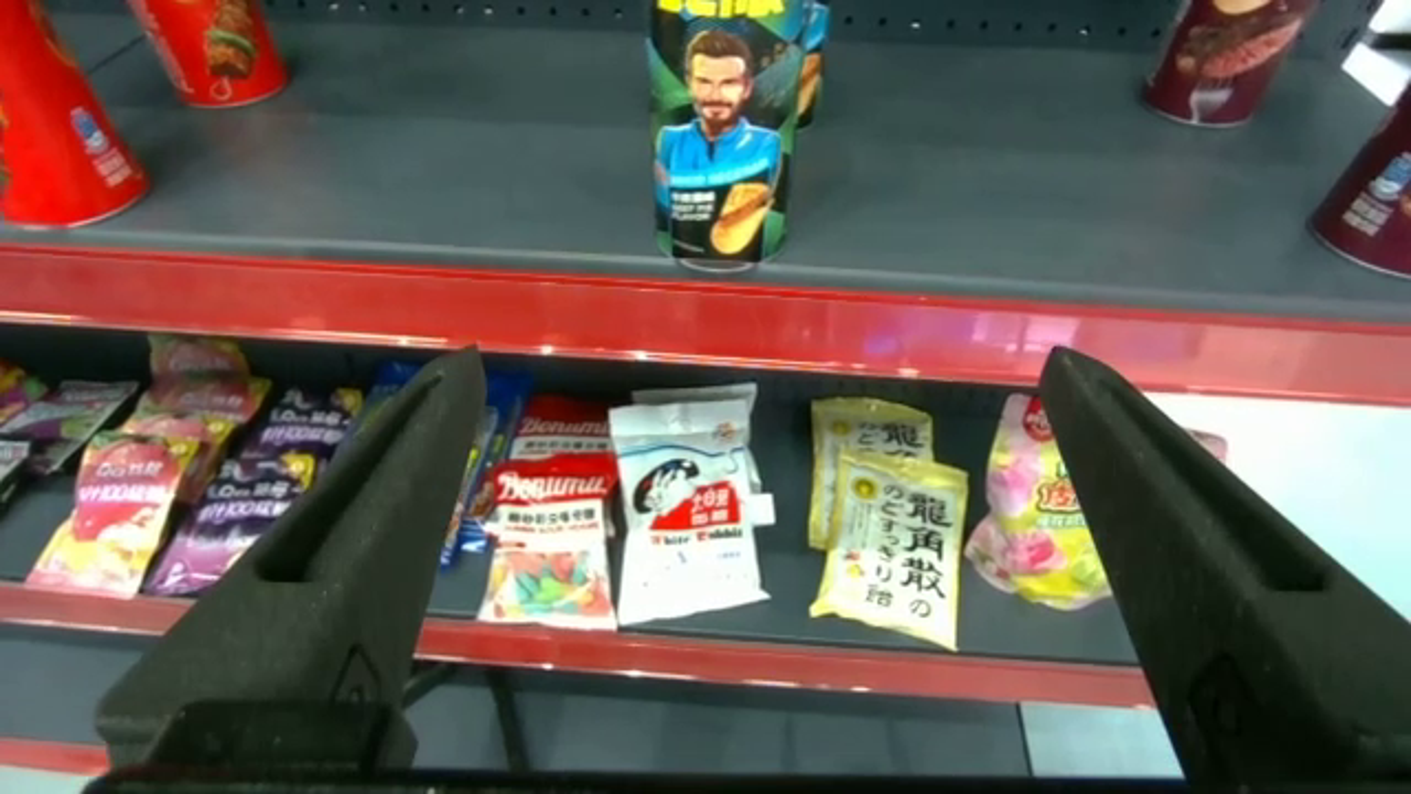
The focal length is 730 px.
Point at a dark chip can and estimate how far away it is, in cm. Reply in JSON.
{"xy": [722, 47], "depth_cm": 27.0}
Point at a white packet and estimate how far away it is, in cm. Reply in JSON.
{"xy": [677, 442], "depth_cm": 74.8}
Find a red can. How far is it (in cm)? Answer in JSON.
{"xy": [1231, 36], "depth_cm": 43.0}
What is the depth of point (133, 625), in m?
0.707
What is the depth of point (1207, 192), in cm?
41.3
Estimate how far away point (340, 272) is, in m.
0.357
